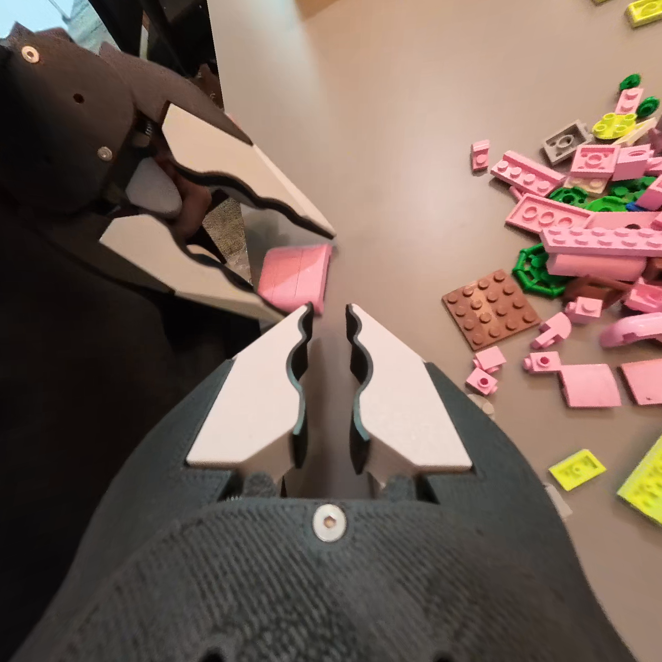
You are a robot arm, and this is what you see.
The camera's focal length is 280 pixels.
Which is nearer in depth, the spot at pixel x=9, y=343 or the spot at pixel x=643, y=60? It looks like the spot at pixel x=9, y=343 is nearer.
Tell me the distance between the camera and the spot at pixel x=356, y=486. 0.135 m or so.
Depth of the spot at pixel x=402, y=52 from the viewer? I'd estimate 0.214 m.
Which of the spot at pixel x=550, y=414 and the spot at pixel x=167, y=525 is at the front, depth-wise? Should be the spot at pixel x=167, y=525.
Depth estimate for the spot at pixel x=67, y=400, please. Close to 0.126 m.
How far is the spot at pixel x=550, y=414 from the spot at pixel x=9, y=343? About 0.234 m.
